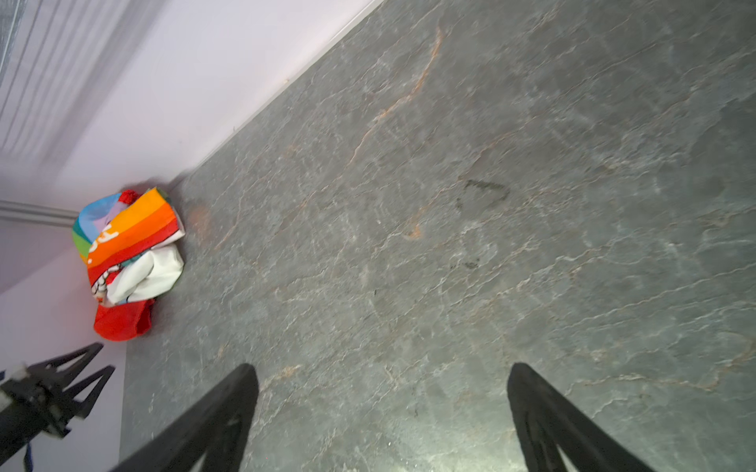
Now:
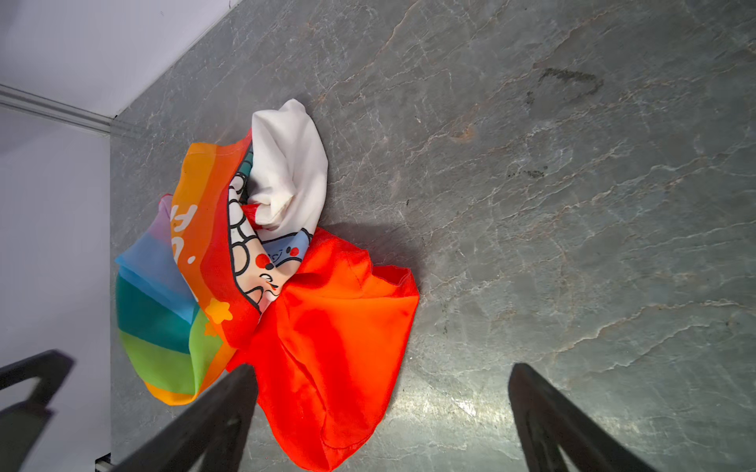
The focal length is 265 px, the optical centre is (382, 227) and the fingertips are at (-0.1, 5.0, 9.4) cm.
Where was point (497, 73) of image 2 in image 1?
[433, 184]
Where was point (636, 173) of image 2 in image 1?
[546, 263]
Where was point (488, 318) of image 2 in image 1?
[450, 399]
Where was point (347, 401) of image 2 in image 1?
out of view
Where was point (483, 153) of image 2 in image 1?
[430, 248]
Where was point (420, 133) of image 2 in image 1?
[380, 232]
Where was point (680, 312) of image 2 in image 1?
[602, 387]
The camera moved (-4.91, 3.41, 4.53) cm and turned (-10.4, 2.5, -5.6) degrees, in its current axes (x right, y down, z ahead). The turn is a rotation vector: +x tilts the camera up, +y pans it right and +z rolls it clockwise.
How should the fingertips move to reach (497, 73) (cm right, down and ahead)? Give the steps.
Match in image 1: (433, 184)
Lens distortion: small
Without the rotation = (433, 184) rotated by (10.4, -2.5, 5.6) degrees = (430, 138)
Disparity in x = 430 − 497 = -67 px
Pixels from centre = 430 − 382 = 48 px
Depth = (focal length × move right − pixels from centre × move ahead) / disparity = (265 × (-4.91) − 48 × 4.53) / (-67) = (-1301.15 − 217.44) / (-67) = -1518.59 / (-67) = 22.7 cm
Right of the camera ≈ 9.9 cm
Down from the camera ≈ -12.4 cm
From the fingertips = (right, down, depth) − fingertips = (9.9, -12.4, 22.7) − (-0.1, 5.0, 9.4) = (10.0, -17.4, 13.3) cm
If I closed now, would that point be between the fingertips? no
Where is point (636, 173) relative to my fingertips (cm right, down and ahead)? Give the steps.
Match in image 1: (546, 263)
Lens distortion: small
Without the rotation = (546, 263) rotated by (10.4, -2.5, 5.6) degrees = (527, 229)
Disparity in x = 527 − 636 = -109 px
Pixels from centre = 527 − 382 = 145 px
Depth = (focal length × move right − pixels from centre × move ahead) / disparity = (265 × (-4.91) − 145 × 4.53) / (-109) = (-1301.15 − 656.85) / (-109) = -1958 / (-109) = 18.0 cm
Right of the camera ≈ 17.3 cm
Down from the camera ≈ -3.5 cm
From the fingertips = (right, down, depth) − fingertips = (17.3, -3.5, 18.0) − (-0.1, 5.0, 9.4) = (17.4, -8.5, 8.6) cm
If I closed now, would that point be between the fingertips? no
